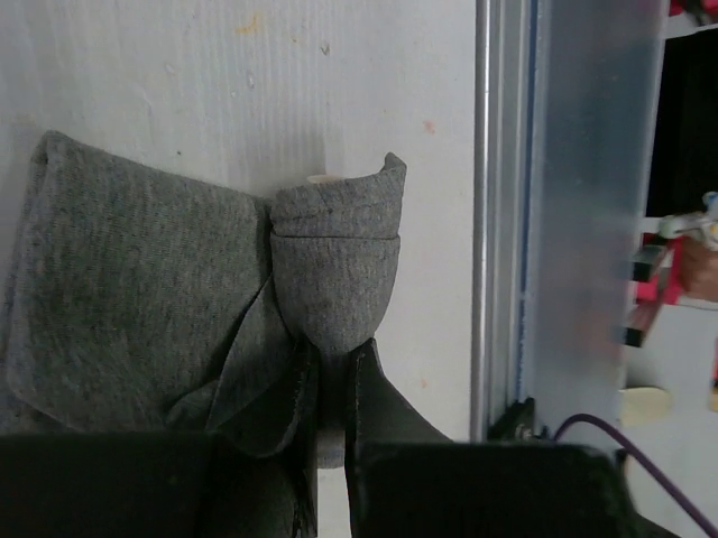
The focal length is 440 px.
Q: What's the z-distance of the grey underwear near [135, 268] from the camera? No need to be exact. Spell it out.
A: Ten centimetres.
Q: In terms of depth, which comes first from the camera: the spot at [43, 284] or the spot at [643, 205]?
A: The spot at [43, 284].
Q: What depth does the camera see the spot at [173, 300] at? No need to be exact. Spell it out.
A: Eleven centimetres.
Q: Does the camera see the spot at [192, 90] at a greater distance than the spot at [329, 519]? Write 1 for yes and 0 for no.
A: 0
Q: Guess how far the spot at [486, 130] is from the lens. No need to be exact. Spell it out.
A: Twenty-five centimetres.
